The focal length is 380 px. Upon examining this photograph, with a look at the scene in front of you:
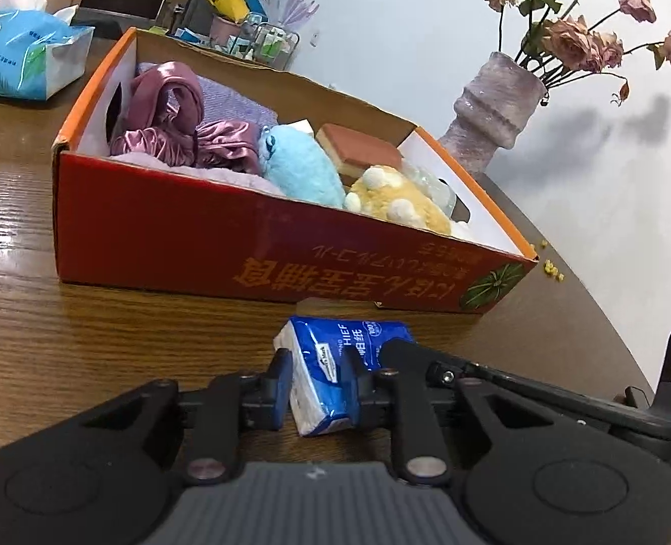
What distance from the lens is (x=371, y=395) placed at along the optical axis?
0.103 meters

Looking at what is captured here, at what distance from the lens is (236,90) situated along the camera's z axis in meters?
0.310

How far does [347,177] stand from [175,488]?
0.323m

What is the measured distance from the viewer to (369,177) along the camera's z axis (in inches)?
11.30

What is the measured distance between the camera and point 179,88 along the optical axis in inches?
7.02

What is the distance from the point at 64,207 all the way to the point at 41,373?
6.6 centimetres

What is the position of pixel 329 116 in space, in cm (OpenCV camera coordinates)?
(-0.5, -15.9, 36.5)

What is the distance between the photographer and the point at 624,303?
56.5cm

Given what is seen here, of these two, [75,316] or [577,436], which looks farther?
[75,316]

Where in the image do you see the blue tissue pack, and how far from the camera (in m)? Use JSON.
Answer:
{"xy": [309, 364], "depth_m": 0.154}

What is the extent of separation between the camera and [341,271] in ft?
0.657

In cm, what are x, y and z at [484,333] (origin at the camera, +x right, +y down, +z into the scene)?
(12.5, 5.1, 29.7)

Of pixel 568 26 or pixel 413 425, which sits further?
pixel 568 26

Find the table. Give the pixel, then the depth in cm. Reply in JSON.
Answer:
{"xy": [16, 256], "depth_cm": 13.4}

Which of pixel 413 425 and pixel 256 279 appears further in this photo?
pixel 256 279

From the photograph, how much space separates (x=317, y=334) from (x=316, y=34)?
190.1cm

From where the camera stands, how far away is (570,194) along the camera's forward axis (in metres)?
0.673

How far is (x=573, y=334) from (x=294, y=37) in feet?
6.296

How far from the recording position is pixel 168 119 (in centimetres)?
19.7

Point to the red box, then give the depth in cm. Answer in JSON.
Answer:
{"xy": [228, 237], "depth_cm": 15.7}
